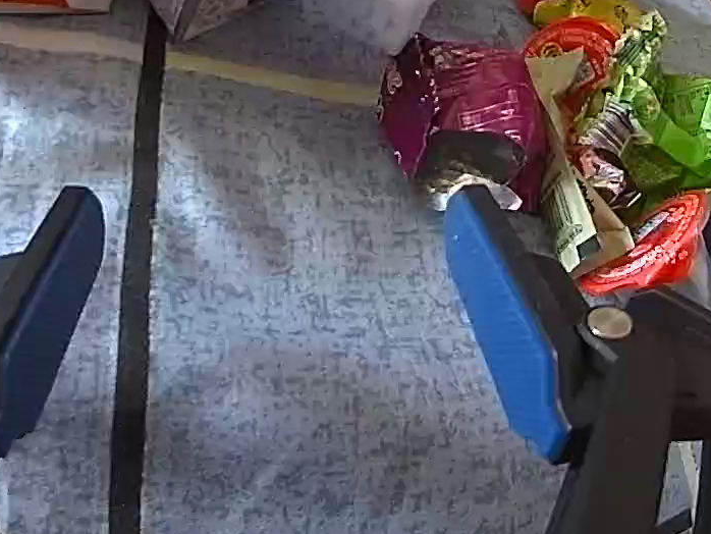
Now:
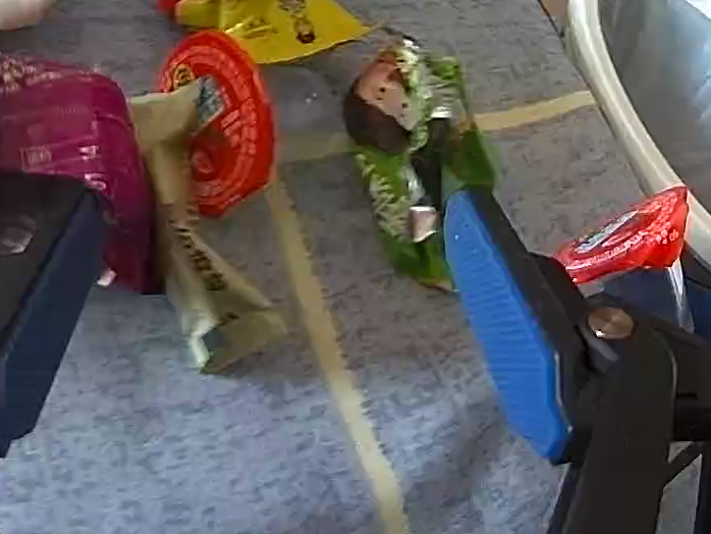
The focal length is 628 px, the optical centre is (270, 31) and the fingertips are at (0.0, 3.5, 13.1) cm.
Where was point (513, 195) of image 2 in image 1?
out of view
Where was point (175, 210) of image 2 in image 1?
[564, 150]
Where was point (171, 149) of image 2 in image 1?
[558, 103]
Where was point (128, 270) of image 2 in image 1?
[525, 197]
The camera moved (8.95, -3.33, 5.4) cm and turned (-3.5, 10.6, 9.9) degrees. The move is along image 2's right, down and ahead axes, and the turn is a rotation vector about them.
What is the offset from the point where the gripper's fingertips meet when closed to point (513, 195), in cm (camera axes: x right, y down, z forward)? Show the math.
Match in image 1: out of view, so can't triangulate
Depth ~ 19.9 cm
Right of the camera ~ 8.4 cm
Down from the camera ~ 5.6 cm
Offset = (right, down, depth) - fingertips = (8.4, 5.6, 19.9) - (0.0, 3.5, 13.1) = (8.4, 2.1, 6.8) cm
Between the fingers? no
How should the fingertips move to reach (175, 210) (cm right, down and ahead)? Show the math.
Match in image 1: (564, 150)
Lens distortion: too large to triangulate
Depth ~ 15.0 cm
Right of the camera = (x - centre x) * depth / focal length = (175 - 270) * 15.0 / 628 = -2.3 cm
Down from the camera = (y - centre y) * depth / focal length = (210 - 31) * 15.0 / 628 = 4.3 cm
Offset = (right, down, depth) - fingertips = (-2.3, 4.3, 15.0) - (0.0, 3.5, 13.1) = (-2.3, 0.8, 1.9) cm
Between the fingers? no
